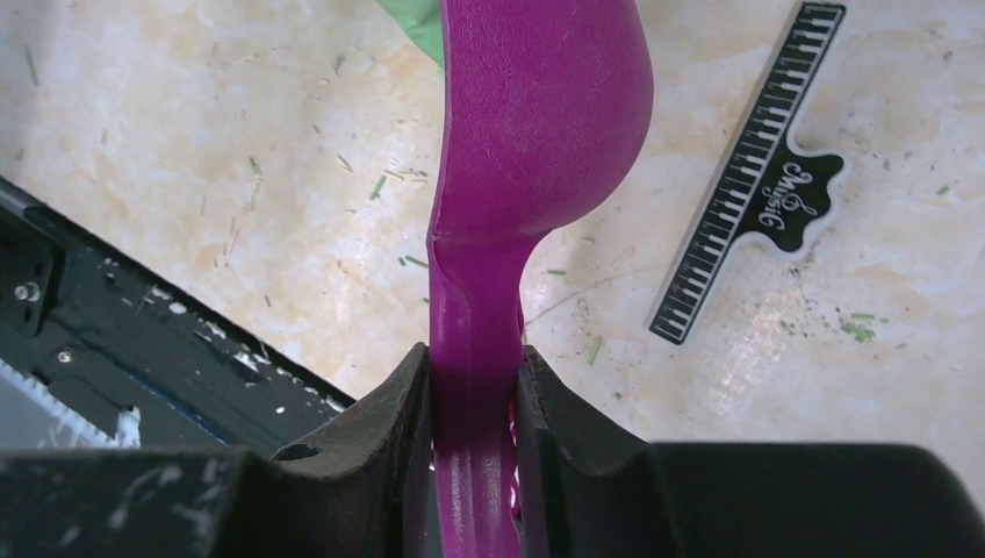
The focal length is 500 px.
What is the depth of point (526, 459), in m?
0.10
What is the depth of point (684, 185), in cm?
22.2
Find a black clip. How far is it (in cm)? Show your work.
Position in the image: (755, 186)
Endpoints: (726, 159), (831, 209)
Size in pixels = sqrt((831 - 726)**2 + (209 - 159)**2) = 116 px
Real size ~ 4.4 cm
Distance = focal length * real size / size in pixels = 500 * 4.4 / 116 = 19.0 cm
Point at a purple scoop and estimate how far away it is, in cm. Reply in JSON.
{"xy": [533, 122], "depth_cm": 9.3}
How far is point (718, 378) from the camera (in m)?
0.23
